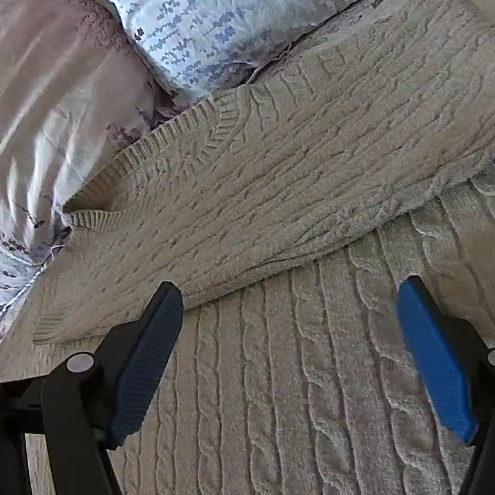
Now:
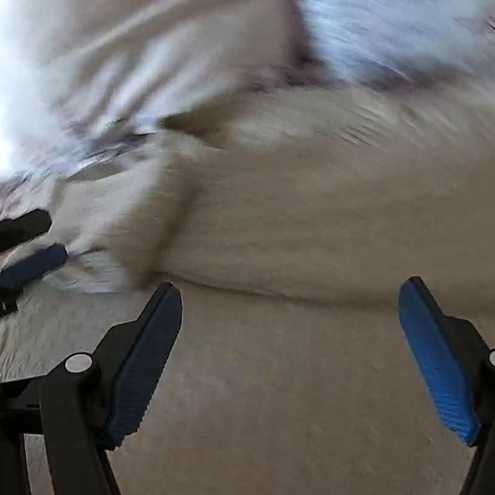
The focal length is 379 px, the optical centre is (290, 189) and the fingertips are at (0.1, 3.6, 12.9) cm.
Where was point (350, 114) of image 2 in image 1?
[205, 122]
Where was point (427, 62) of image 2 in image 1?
[267, 39]
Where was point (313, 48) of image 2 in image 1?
[166, 82]
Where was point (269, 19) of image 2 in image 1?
[113, 75]
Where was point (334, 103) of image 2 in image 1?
[189, 120]
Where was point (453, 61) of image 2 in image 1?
[294, 24]
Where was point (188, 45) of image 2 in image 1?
[60, 129]
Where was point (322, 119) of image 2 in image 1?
[183, 140]
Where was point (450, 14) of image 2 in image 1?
out of view
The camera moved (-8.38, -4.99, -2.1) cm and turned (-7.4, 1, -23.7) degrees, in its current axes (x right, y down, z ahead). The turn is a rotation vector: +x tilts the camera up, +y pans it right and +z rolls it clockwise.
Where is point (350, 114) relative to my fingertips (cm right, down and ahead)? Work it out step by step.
Match in image 1: (205, 122)
Lens distortion: small
Corrected for the turn = (205, 122) rotated by (7.4, -1, 23.7) degrees = (241, 40)
Disparity in x = 241 - 350 = -109 px
Pixels from centre = 241 - 290 = -49 px
Depth = (focal length * move right - pixels from centre * move ahead) / disparity = (379 * (-8.38) - (-49) * (-2.1)) / (-109) = (-3176.02 - 102.9) / (-109) = -3278.92 / (-109) = 30.1 cm
Right of the camera ≈ 4.9 cm
Down from the camera ≈ -6.1 cm
From the fingertips = (right, down, depth) - fingertips = (4.9, -6.1, 30.1) - (0.1, 3.6, 12.9) = (4.8, -9.7, 17.2) cm
Between the fingers? no
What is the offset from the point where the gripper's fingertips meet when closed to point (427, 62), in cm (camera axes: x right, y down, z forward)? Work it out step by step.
Match in image 1: (267, 39)
Lens distortion: too large to triangulate
Depth ≈ 30.3 cm
Right of the camera ≈ 12.0 cm
Down from the camera ≈ -11.0 cm
From the fingertips = (right, down, depth) - fingertips = (12.0, -11.0, 30.3) - (0.1, 3.6, 12.9) = (11.9, -14.6, 17.4) cm
Between the fingers? no
